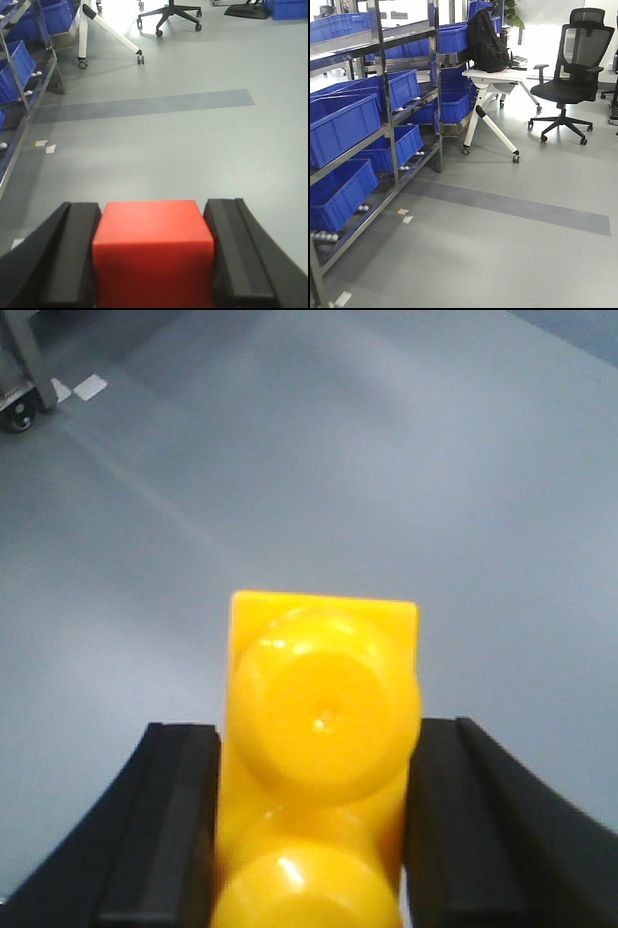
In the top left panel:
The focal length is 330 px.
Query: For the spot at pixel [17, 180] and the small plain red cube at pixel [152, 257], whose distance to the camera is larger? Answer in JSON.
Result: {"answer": "spot at pixel [17, 180]"}
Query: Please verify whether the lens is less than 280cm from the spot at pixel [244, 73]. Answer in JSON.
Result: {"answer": true}
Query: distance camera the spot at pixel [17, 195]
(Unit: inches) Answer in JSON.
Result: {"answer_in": 59.7}
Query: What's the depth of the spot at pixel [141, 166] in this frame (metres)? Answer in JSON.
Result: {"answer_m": 1.607}
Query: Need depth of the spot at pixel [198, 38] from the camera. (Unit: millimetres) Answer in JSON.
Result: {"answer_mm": 2712}
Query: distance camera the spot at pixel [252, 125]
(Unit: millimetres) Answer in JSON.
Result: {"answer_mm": 1781}
